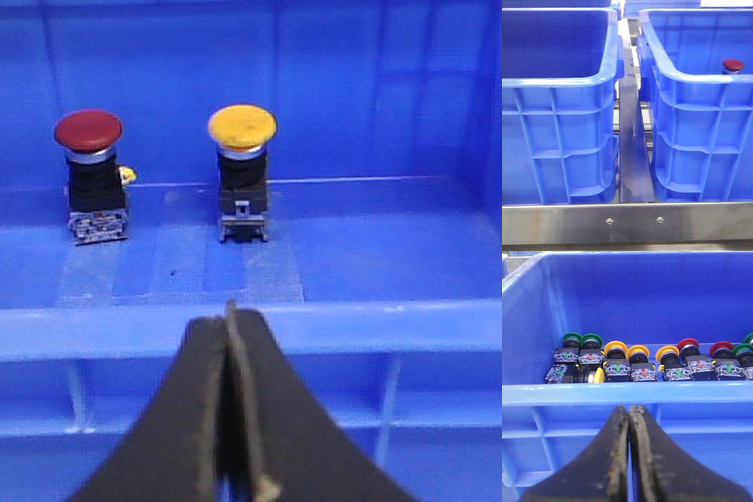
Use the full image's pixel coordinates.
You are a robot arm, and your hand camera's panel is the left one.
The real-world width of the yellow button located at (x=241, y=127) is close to 37 millimetres.
